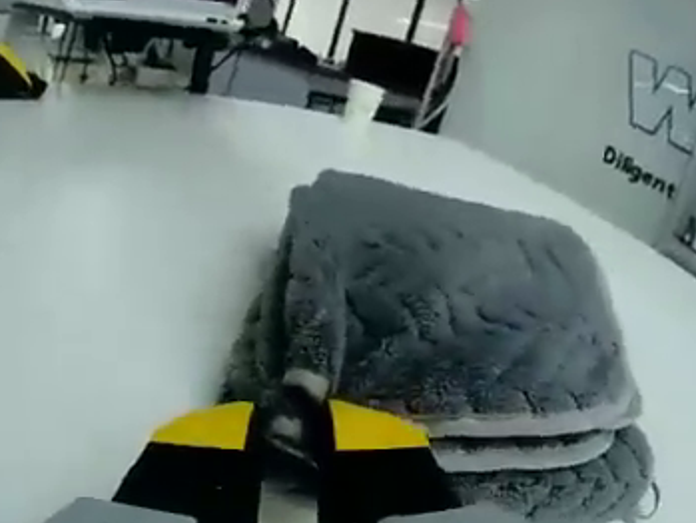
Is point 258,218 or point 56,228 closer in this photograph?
point 56,228

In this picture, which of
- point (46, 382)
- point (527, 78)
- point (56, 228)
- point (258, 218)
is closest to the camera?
point (46, 382)

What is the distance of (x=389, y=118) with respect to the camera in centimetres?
271.6

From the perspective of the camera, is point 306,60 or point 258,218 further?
point 306,60

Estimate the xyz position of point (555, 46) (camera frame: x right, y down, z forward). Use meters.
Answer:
(1.397, -1.298, 2.228)

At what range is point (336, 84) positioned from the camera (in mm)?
2209

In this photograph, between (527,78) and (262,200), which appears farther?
(527,78)

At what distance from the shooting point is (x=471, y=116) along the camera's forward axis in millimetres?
2671

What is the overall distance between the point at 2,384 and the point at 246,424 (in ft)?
0.30

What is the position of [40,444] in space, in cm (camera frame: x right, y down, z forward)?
(-8.9, 6.0, 9.5)

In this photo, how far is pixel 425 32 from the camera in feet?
11.71

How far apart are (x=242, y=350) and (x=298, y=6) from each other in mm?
5534

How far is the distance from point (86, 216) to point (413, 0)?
4286 mm

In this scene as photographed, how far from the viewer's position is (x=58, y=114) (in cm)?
35.3

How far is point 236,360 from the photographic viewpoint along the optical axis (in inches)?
6.36

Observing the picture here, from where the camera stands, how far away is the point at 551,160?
96.14 inches

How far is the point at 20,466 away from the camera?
85mm

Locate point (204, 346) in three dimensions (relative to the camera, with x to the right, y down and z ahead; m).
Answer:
(-0.058, 0.036, 0.165)

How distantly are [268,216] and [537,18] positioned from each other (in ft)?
9.15

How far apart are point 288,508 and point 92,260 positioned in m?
0.15

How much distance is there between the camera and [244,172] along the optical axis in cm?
36.7

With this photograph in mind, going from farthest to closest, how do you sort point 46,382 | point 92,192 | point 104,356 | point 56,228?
point 92,192, point 56,228, point 104,356, point 46,382

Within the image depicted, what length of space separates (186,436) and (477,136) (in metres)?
2.89
